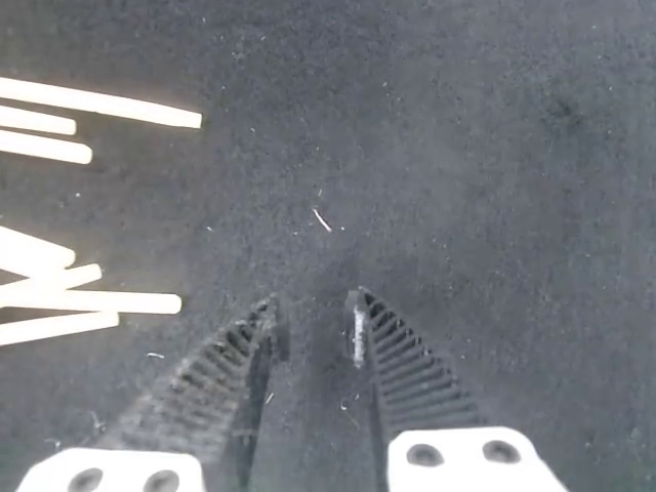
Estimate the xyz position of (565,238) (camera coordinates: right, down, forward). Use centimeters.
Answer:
(8.1, 0.0, 15.5)

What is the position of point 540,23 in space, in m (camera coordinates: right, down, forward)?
(0.075, -0.074, 0.160)

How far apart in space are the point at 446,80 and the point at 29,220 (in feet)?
0.45

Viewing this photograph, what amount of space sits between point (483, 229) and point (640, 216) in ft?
0.18

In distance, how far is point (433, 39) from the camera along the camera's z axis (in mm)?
156

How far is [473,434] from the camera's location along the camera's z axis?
7.9 centimetres

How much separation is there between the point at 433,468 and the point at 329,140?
103 mm

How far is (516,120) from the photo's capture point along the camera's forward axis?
0.16m

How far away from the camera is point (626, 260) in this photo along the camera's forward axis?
157 mm

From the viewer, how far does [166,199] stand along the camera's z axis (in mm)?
144

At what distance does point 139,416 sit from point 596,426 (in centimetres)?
14.2

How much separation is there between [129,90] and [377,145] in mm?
80

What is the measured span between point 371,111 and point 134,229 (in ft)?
0.27

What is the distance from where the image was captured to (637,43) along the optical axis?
0.16 meters

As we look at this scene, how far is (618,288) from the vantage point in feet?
0.51

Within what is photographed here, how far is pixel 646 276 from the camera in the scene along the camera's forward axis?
0.16 meters

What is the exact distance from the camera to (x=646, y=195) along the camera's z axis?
15.9 centimetres

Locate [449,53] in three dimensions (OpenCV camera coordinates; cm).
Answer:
(4.3, -6.2, 15.6)
